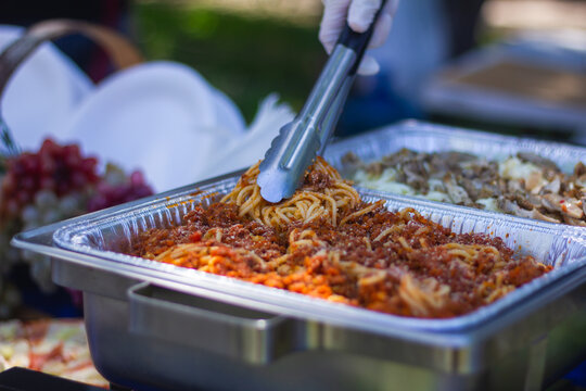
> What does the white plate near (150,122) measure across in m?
0.197
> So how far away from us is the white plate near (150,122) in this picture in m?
1.404
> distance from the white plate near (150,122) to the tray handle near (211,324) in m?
0.681
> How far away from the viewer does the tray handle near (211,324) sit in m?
0.766
